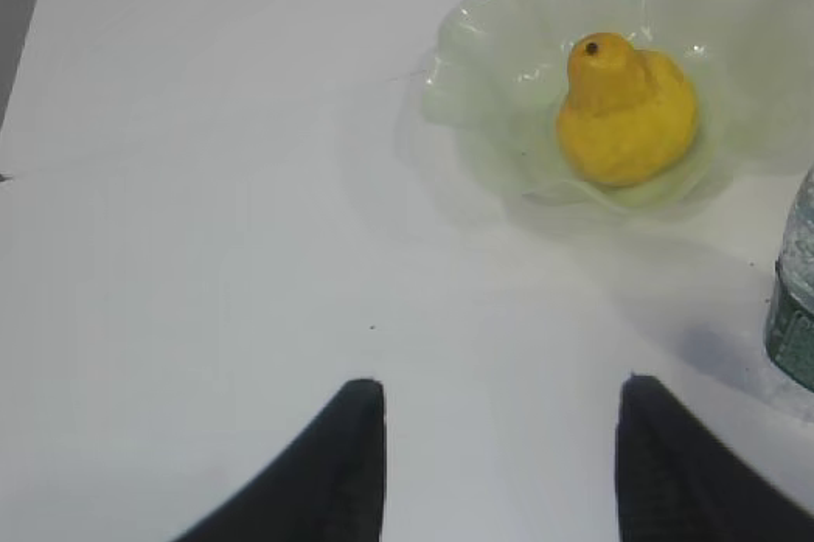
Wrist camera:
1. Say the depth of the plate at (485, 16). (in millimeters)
464mm
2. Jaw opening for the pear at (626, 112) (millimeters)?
69mm
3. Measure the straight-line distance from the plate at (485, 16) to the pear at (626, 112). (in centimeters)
13.0cm
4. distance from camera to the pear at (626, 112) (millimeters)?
381mm
